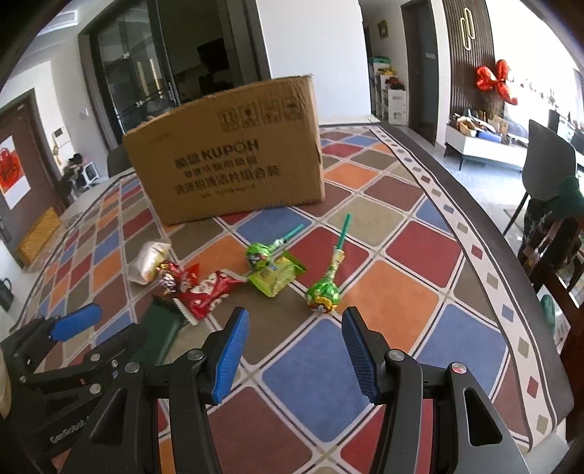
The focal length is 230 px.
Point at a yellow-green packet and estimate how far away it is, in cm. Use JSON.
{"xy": [270, 280], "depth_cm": 18.3}
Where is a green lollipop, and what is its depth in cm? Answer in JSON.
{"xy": [323, 293], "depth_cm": 15.5}
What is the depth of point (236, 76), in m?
1.240
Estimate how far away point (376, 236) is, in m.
0.217
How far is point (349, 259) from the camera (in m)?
0.202
